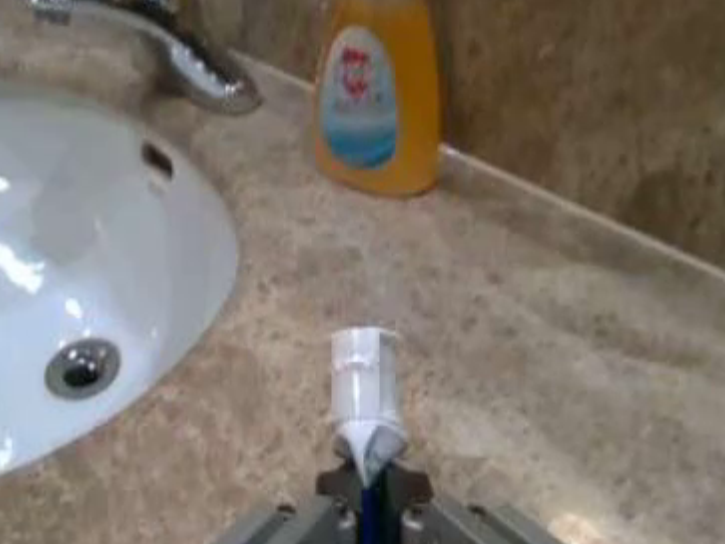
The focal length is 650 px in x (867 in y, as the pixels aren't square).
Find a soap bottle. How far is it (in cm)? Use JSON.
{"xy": [378, 67], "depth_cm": 41.7}
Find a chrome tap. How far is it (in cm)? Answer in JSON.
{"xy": [156, 1], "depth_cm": 52.4}
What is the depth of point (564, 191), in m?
0.435
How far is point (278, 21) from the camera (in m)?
0.589
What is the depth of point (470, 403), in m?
0.307
